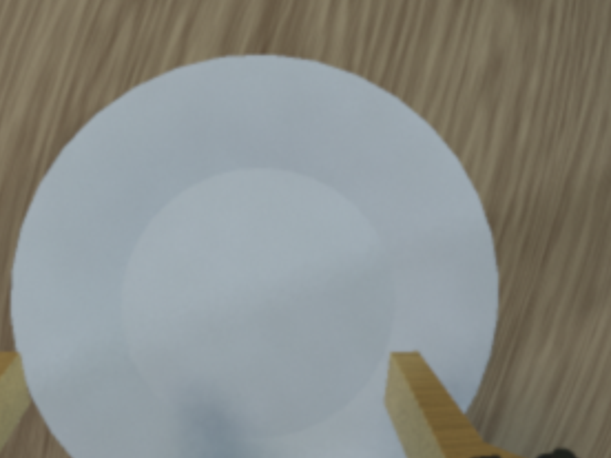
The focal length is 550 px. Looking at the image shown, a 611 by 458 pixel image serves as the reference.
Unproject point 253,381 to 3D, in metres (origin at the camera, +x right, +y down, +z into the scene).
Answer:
(-0.022, 0.065, 0.226)

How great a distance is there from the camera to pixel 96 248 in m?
0.21

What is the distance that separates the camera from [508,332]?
0.822 ft

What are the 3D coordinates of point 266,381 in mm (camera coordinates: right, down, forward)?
(-16, 65, 227)

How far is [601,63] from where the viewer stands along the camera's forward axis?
254 millimetres

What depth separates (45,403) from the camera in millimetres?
198

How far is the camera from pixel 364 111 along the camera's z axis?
0.713 feet

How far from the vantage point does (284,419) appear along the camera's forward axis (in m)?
0.23

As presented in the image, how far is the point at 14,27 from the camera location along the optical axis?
0.20 m

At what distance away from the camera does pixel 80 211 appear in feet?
0.66
